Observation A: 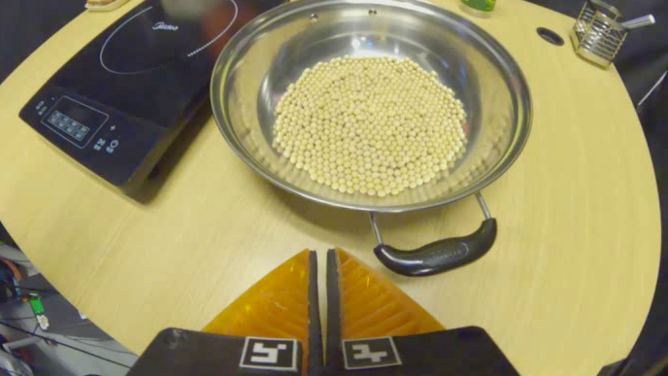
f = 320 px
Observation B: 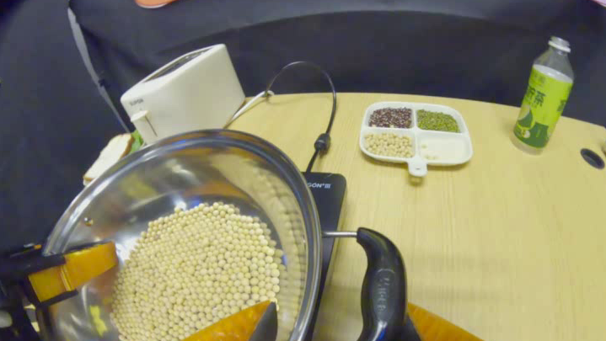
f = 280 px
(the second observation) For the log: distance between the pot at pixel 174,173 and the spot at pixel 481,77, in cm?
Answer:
Roughly 61.7 centimetres
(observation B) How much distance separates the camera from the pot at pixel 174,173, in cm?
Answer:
Roughly 25.5 centimetres
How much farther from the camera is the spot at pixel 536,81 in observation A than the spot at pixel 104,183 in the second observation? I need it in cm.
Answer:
9.9 centimetres
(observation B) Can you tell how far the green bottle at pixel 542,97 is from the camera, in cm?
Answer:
Roughly 24.3 centimetres
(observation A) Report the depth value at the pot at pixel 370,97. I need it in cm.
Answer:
Roughly 29.4 centimetres
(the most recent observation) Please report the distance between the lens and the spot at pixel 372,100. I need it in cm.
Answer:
Roughly 48.1 centimetres
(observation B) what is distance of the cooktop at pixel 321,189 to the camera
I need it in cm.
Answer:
Roughly 25.5 centimetres
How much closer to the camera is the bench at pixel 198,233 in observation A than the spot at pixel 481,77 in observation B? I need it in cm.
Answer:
23.6 centimetres
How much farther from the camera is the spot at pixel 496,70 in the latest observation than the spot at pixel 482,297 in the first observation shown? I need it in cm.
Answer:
23.8 centimetres
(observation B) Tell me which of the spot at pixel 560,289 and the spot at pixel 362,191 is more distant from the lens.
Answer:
The spot at pixel 362,191
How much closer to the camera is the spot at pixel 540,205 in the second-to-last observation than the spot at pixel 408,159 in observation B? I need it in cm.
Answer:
6.5 centimetres
